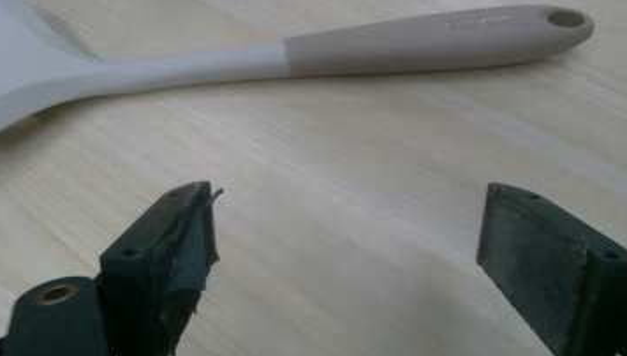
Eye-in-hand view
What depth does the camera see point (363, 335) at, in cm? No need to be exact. Roughly 12 cm from the viewpoint.
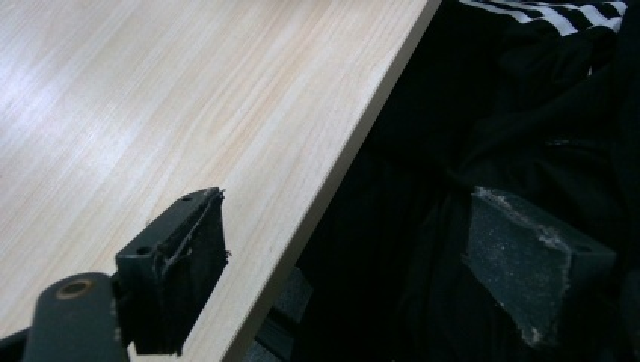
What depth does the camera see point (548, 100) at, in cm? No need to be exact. Roughly 21 cm from the viewpoint.
